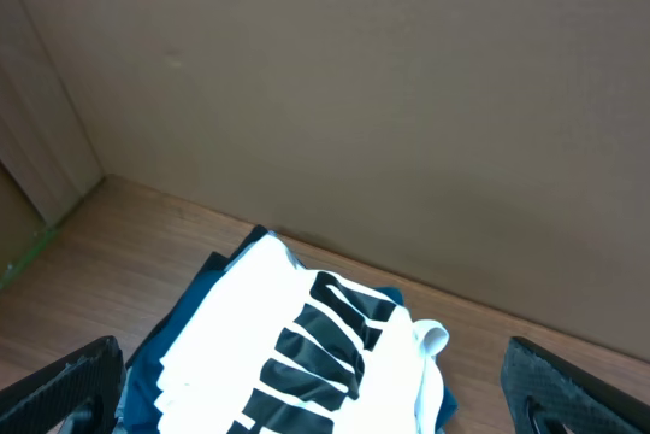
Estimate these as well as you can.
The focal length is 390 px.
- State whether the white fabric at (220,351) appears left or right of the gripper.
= left
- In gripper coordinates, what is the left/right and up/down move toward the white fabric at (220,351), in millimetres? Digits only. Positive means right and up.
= (-81, -177)
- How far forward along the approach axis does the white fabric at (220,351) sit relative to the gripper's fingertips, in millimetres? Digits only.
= 179
